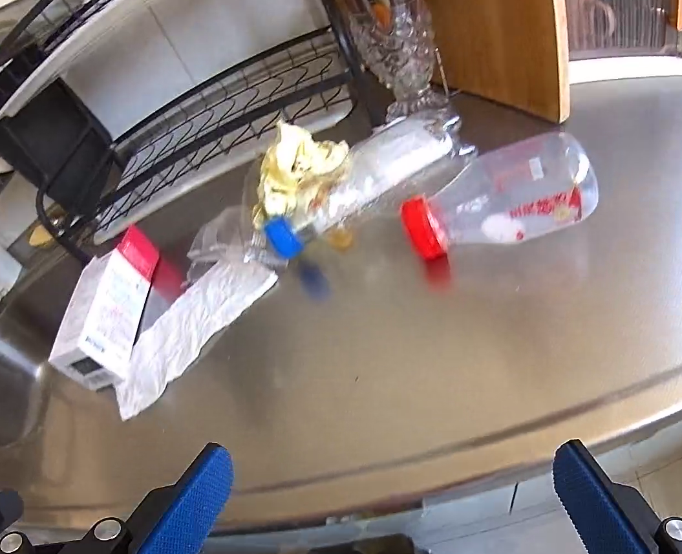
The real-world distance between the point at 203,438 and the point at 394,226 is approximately 205 mm.
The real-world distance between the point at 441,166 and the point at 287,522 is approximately 247 mm.
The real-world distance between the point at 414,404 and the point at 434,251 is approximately 98 mm.
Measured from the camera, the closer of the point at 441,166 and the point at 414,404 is the point at 414,404.
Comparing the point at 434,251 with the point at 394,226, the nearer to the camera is the point at 434,251.
